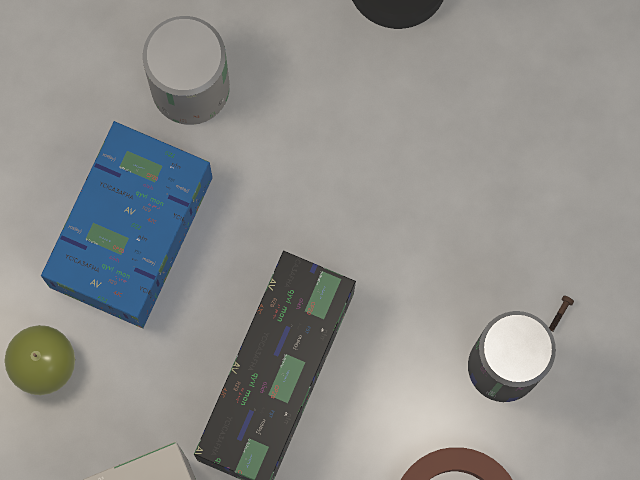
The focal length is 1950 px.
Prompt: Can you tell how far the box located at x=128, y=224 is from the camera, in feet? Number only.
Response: 5.7

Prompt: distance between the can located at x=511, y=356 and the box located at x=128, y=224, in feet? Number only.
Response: 1.2

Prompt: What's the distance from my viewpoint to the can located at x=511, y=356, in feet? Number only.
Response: 5.5

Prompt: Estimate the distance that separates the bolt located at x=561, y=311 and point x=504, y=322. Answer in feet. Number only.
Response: 0.4

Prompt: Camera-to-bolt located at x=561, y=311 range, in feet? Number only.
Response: 5.9

